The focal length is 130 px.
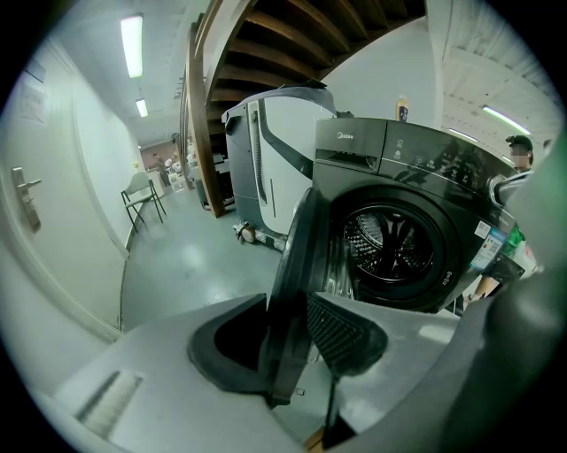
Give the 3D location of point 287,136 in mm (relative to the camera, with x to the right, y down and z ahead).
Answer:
(13, -425, 551)

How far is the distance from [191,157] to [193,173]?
0.207 metres

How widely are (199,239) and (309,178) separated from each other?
1.210 meters

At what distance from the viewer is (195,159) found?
1.345m

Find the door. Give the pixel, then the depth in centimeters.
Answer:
(299,243), 11.1 centimeters

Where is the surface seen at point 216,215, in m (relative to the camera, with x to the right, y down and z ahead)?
(-0.818, -0.148, 1.502)

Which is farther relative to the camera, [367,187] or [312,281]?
[367,187]

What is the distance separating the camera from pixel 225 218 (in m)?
1.489

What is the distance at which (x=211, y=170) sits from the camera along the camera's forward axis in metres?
1.248

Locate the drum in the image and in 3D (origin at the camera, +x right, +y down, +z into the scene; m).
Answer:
(394, 243), at (0.665, 0.097, 0.674)

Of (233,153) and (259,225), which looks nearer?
(233,153)

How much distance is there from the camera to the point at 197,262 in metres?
0.984

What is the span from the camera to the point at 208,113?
1023 millimetres

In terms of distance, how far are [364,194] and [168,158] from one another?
4.033 meters

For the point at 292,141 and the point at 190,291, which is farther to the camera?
the point at 190,291

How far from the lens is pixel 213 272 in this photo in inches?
35.50

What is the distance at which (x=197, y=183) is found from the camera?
147.8 centimetres

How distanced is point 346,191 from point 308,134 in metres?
0.362

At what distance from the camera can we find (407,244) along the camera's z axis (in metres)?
0.620

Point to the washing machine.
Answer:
[417, 177]
